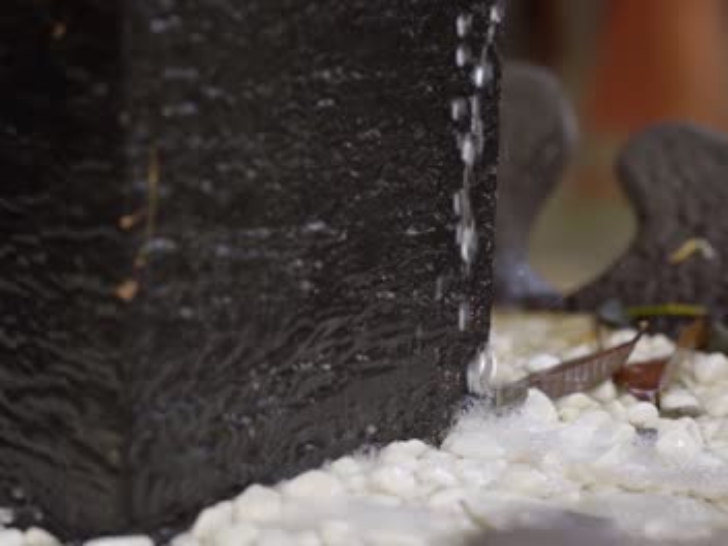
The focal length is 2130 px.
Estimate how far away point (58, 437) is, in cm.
78.9
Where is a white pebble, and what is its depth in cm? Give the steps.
Pixel: (313, 484)
Endpoints: (282, 487), (342, 484)
Apparent span = √((342 − 282)² + (487 − 484)²) = 60 px
Physical span ≈ 2.3 cm
Distance = focal length × physical span / apparent span = 2130 × 2.3 / 60 = 81.7 cm
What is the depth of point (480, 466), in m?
0.85
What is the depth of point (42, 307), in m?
0.79
